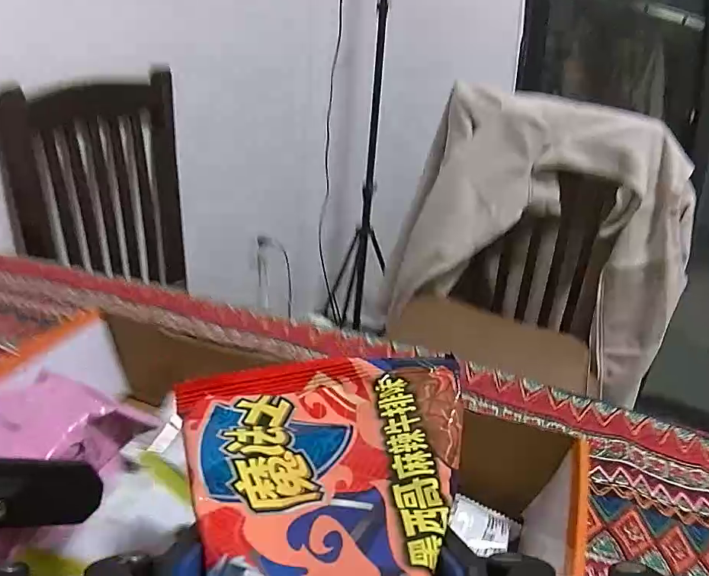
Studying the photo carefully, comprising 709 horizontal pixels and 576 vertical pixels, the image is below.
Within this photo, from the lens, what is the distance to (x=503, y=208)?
1018 mm

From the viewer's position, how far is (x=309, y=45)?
56.00 inches

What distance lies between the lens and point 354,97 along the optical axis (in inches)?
61.53

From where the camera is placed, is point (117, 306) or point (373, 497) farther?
point (117, 306)

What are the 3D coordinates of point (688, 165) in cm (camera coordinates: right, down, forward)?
(58.9, -24.4, 87.2)

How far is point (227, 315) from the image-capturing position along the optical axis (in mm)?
518

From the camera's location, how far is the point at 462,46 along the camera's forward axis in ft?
4.97

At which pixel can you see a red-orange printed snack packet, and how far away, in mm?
[319,496], 120 mm

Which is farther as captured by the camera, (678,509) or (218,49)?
(218,49)

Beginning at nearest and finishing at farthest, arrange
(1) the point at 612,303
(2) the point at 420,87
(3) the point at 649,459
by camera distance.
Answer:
(3) the point at 649,459 → (1) the point at 612,303 → (2) the point at 420,87

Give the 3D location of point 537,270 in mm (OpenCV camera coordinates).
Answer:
(351, -43, 1060)

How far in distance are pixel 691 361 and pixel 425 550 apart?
2.09 metres

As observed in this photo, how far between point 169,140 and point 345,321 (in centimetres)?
95.1

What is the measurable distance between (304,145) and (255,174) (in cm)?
21.4

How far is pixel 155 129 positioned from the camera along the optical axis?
1.02m

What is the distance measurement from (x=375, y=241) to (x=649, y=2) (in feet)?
3.95

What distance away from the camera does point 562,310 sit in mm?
1050

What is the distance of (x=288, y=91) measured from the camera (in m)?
1.40
